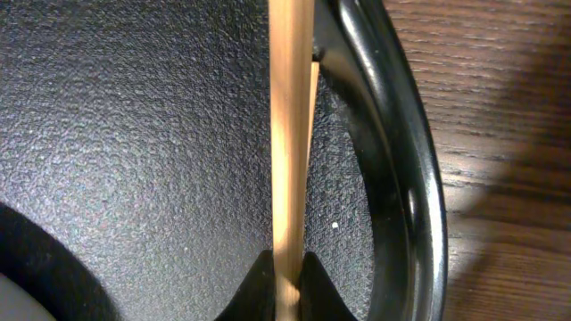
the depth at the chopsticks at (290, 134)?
~61 mm

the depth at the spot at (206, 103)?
~87 mm

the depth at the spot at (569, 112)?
~81 mm

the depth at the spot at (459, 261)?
~105 mm

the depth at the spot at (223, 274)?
~117 mm

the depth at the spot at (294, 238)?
~72 mm

